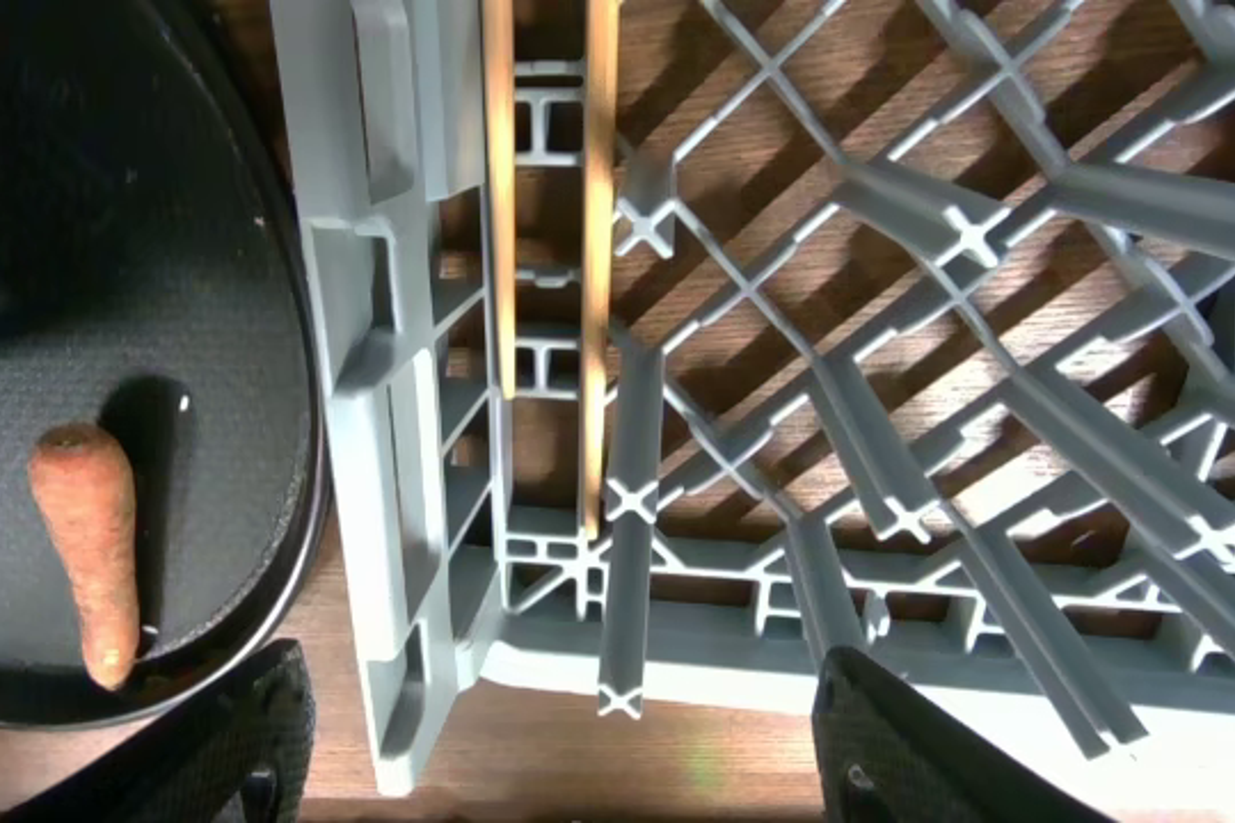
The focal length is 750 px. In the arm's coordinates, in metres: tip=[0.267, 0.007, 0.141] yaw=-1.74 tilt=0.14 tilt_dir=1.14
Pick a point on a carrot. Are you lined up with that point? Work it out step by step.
Carrot: at (83, 488)
Spot straight below the gripper: (602, 418)
Offset right in the image ≈ -0.179 m
Offset up in the image ≈ -0.054 m
Image right, in the arm's axes = (cos(yaw), sin(yaw)) = (cos(-1.74), sin(-1.74)) = (-0.168, -0.986)
Image up, in the arm's axes = (-sin(yaw), cos(yaw)) = (0.986, -0.168)
Move = offset right · image right + offset up · image up = -0.179 · (-0.168, -0.986) + (-0.054) · (0.986, -0.168) = (-0.023, 0.186) m
Goal = tip + move = (0.267, 0.007) + (-0.023, 0.186) = (0.244, 0.193) m
Distance to move = √((-0.023)² + 0.186²) = 0.187 m
Lined up (within 0.02 m)? 0.187 ≥ 0.02, so no
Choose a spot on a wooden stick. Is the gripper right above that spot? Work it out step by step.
Wooden stick: at (600, 44)
Spot straight below the gripper: (602, 418)
Offset right in the image ≈ -0.007 m
Offset up in the image ≈ 0.082 m
Image right, in the arm's axes = (cos(yaw), sin(yaw)) = (cos(-1.74), sin(-1.74)) = (-0.168, -0.986)
Image up, in the arm's axes = (-sin(yaw), cos(yaw)) = (0.986, -0.168)
Move = offset right · image right + offset up · image up = -0.007 · (-0.168, -0.986) + 0.082 · (0.986, -0.168) = (0.082, -0.007) m
Goal = tip + move = (0.267, 0.007) + (0.082, -0.007) = (0.349, 0.000) m
Distance to move = √(0.082² + (-0.007)²) = 0.082 m
Lined up (within 0.02 m)? 0.082 ≥ 0.02, so no
